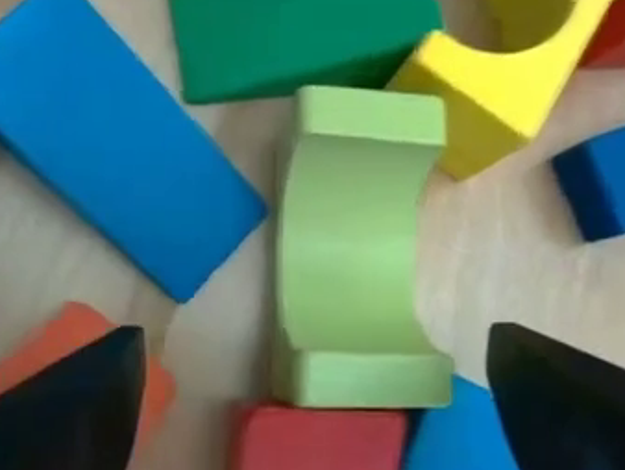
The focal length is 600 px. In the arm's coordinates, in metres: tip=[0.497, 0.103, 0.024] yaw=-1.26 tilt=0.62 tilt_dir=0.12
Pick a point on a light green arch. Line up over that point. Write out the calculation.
Light green arch: pixel (359, 247)
Where the gripper would land: (316, 348)
Offset right in the image ≈ 0.012 m
Offset up in the image ≈ 0.022 m
Image right, in the arm's axes = (cos(yaw), sin(yaw)) = (cos(-1.26), sin(-1.26)) = (0.306, -0.952)
Image up, in the arm's axes = (-sin(yaw), cos(yaw)) = (0.952, 0.306)
Move = offset right * image right + offset up * image up = 0.012 * (0.306, -0.952) + 0.022 * (0.952, 0.306) = (0.025, -0.005) m
New position = tip + move = (0.497, 0.103) + (0.025, -0.005) = (0.522, 0.098) m
Length of the move = sqrt(0.025^2 + (-0.005)^2) = 0.025 m
Lined up to begin with (within 0.02 m)? 0.025 >= 0.02, so no
